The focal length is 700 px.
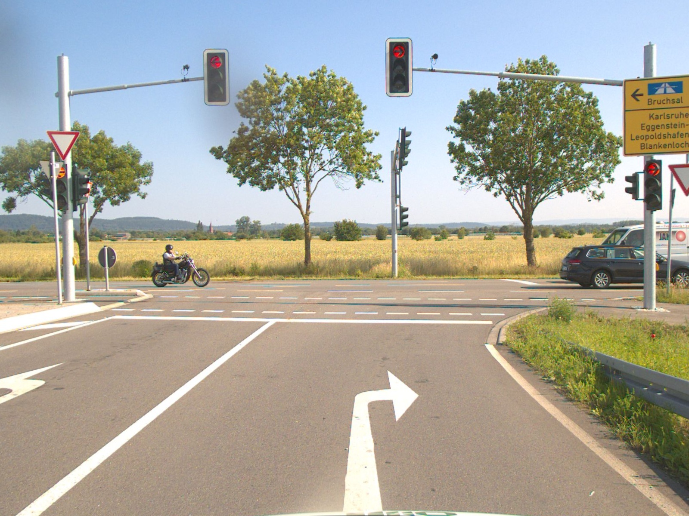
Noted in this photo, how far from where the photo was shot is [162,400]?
6743 millimetres

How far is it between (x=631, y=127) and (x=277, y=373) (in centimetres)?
1199

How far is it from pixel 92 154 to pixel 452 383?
39.7 m

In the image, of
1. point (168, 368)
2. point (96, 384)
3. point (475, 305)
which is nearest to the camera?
point (96, 384)

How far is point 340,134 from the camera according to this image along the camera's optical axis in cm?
4329

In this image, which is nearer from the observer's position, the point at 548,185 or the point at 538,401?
the point at 538,401

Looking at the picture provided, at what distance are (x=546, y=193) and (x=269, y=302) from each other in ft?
96.9

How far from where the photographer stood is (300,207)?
43484mm

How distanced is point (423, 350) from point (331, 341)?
1.63 m

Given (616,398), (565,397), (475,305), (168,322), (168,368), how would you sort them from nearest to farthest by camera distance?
(616,398) → (565,397) → (168,368) → (168,322) → (475,305)

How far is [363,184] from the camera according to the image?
148 feet

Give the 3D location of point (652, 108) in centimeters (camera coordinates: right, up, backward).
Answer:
(731, 339, -1630)

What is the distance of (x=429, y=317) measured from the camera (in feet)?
47.3

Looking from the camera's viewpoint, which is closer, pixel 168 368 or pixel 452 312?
pixel 168 368

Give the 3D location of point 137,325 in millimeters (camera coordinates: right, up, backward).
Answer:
(-3787, -1179, -12831)

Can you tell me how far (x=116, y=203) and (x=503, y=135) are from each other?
23.8 m

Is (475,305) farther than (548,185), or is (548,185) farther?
(548,185)

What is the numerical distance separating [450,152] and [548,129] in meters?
6.32

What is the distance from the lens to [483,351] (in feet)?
32.7

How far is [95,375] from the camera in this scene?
318 inches

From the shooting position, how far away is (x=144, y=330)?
40.0 ft

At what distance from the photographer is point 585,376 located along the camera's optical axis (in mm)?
7744

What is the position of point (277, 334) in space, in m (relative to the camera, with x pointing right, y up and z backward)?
(-1.14, -1.24, -11.85)
